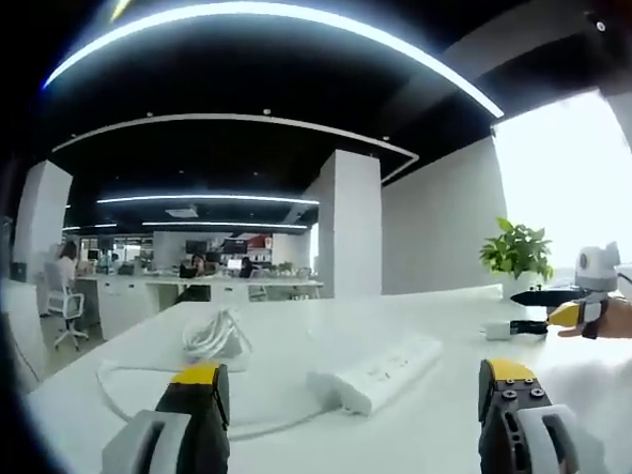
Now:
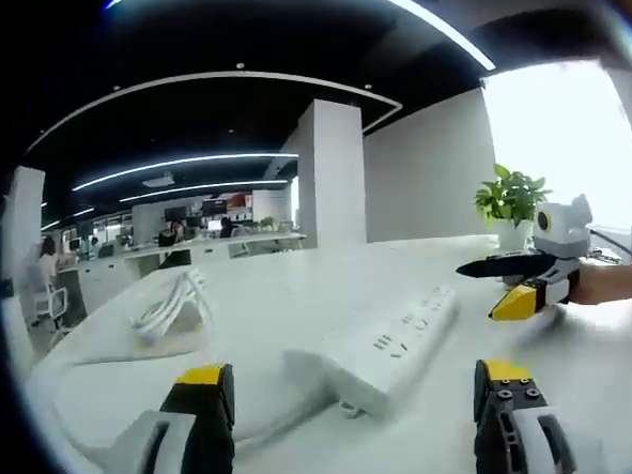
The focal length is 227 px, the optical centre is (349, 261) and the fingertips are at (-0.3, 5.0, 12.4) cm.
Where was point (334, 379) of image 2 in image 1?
[341, 391]
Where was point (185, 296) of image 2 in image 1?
[228, 331]
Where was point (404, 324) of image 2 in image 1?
[392, 362]
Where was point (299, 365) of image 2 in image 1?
[317, 382]
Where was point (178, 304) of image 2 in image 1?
[223, 337]
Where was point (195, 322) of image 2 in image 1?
[235, 352]
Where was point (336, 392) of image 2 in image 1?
[340, 399]
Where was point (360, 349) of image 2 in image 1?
[359, 374]
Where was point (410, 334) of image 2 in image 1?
[393, 368]
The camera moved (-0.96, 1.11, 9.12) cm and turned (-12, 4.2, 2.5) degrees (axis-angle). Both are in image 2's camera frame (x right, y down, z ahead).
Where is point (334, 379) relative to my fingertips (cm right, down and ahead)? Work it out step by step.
In image 1: (341, 391)
Lens distortion: too large to triangulate
Estimated depth ≈ 13.1 cm
Right of the camera ≈ -1.0 cm
Down from the camera ≈ 7.5 cm
Offset = (right, down, depth) − fingertips = (-1.0, 7.5, 13.1) − (-0.3, 5.0, 12.4) = (-0.7, 2.5, 0.7) cm
Would closing now pinch that exact spot? no
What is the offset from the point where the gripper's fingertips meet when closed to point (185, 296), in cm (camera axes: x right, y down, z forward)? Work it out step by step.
In image 1: (228, 331)
Lens distortion: too large to triangulate
Estimated depth ≈ 21.1 cm
Right of the camera ≈ -19.1 cm
Down from the camera ≈ 4.1 cm
Offset = (right, down, depth) − fingertips = (-19.1, 4.1, 21.1) − (-0.3, 5.0, 12.4) = (-18.8, -0.9, 8.7) cm
Would closing now pinch that exact spot? no
